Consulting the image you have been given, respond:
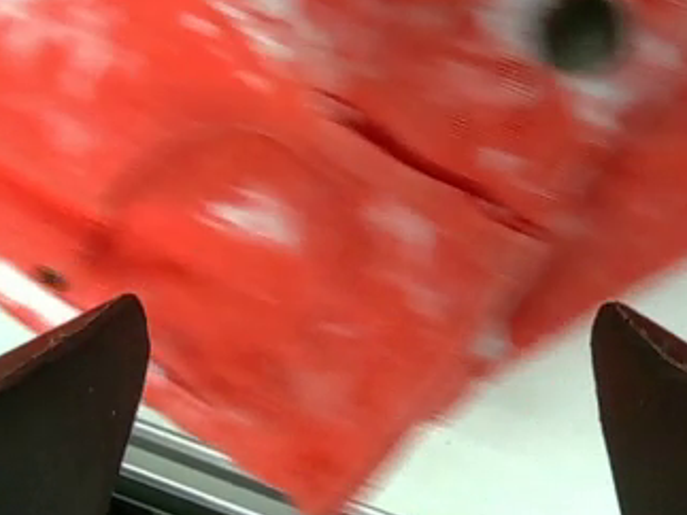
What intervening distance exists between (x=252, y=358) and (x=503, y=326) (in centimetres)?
7.7

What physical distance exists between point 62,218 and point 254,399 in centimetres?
7.9

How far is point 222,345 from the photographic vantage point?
253 mm

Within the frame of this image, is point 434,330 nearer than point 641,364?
No

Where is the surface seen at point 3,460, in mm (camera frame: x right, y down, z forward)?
(-39, 23, 100)

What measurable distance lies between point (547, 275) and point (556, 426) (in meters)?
0.09

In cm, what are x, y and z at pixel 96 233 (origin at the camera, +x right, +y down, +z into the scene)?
(-6.9, -0.7, 24.0)

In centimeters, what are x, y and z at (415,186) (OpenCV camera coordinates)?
(1.8, -1.8, 20.5)

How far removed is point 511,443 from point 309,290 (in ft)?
0.37

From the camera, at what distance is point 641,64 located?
0.575 feet

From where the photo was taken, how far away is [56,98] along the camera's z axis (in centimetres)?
21.6

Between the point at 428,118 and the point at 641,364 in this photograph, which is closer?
the point at 641,364

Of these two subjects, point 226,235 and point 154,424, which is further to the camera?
point 154,424

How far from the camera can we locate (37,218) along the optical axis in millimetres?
243

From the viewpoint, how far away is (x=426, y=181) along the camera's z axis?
0.20 m

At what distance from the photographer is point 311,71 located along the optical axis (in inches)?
7.63

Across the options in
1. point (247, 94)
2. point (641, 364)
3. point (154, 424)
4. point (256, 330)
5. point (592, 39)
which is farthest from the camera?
point (154, 424)

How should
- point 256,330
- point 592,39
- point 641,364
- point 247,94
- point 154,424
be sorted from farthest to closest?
point 154,424 > point 256,330 > point 247,94 > point 592,39 > point 641,364

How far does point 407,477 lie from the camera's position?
33.4 centimetres

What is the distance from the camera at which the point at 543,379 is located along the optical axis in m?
0.27

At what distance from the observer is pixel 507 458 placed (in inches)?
12.07

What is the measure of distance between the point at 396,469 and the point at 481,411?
56mm
